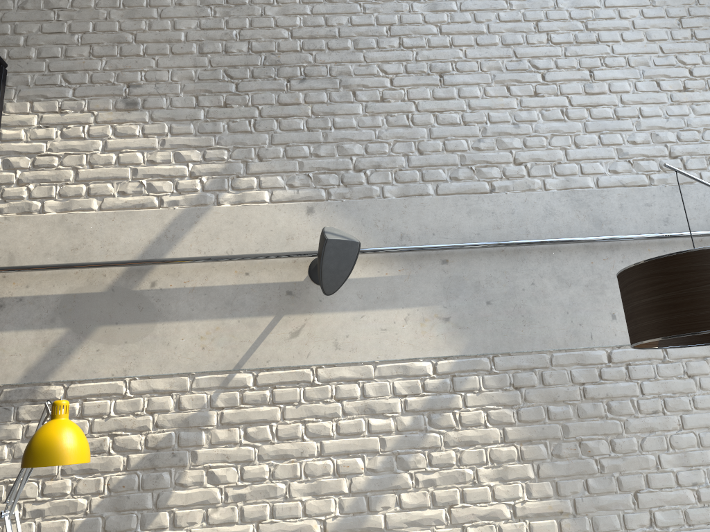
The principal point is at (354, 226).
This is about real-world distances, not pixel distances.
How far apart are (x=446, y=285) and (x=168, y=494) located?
1513 mm

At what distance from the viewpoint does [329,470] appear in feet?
8.58

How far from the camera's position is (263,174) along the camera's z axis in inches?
119

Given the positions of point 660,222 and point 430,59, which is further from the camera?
point 430,59

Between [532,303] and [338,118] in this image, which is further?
[338,118]

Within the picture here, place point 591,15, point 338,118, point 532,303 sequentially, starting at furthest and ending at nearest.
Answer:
point 591,15 → point 338,118 → point 532,303

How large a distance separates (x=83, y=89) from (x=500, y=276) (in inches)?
89.7

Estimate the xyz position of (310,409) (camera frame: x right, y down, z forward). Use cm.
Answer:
(-20, 80, 269)

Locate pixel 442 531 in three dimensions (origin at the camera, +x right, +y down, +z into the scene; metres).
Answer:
(0.37, 1.28, 2.56)

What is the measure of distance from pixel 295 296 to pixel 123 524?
3.84 feet

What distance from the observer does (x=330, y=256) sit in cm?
260

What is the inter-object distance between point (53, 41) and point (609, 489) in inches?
135

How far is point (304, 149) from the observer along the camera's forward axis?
307cm

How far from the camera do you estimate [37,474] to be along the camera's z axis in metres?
2.56

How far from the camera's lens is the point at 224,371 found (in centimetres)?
273

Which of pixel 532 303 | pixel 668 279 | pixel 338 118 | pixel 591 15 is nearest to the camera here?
pixel 668 279

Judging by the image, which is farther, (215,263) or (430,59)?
(430,59)

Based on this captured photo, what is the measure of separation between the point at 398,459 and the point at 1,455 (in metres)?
1.67

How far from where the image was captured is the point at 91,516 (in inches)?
99.3

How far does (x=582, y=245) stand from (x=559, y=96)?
822 millimetres

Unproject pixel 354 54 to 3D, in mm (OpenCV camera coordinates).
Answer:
(-2, -912, 3256)

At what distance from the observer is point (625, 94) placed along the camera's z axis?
10.7ft

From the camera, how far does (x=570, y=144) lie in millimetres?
3157
